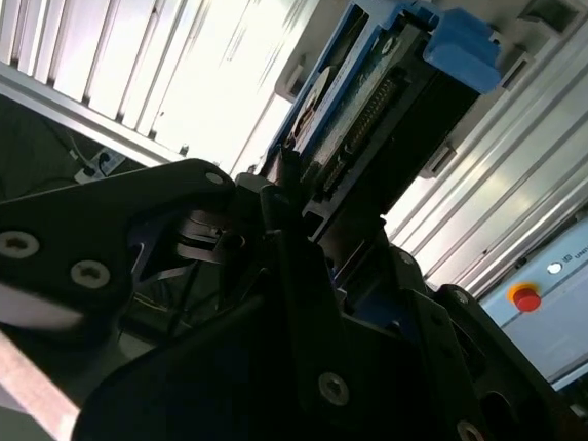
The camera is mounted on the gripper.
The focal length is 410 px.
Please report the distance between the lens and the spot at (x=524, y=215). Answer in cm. 50.2 cm
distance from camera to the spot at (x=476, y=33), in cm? 10.5 cm
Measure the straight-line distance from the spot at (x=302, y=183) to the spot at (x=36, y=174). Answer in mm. 1608 mm
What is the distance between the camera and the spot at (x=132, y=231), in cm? 8.6 cm
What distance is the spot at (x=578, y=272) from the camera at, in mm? 495 mm
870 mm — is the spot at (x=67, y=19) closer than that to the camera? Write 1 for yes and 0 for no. 1
